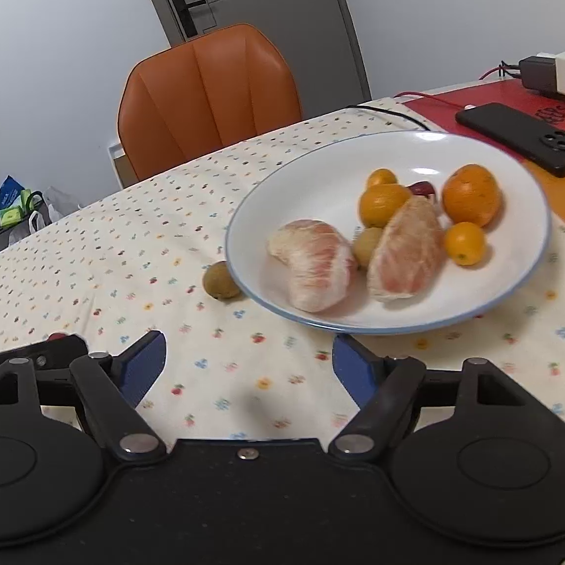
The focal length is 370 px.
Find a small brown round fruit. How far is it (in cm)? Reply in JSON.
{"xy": [219, 286], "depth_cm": 24.3}
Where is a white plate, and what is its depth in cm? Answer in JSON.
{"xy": [324, 183], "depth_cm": 29.2}
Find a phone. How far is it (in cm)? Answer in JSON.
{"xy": [556, 150], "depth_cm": 23.7}
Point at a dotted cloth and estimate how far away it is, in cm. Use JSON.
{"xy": [113, 272], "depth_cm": 32.8}
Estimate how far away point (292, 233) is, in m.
0.243
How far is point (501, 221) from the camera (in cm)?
19.3
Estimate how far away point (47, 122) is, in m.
1.682
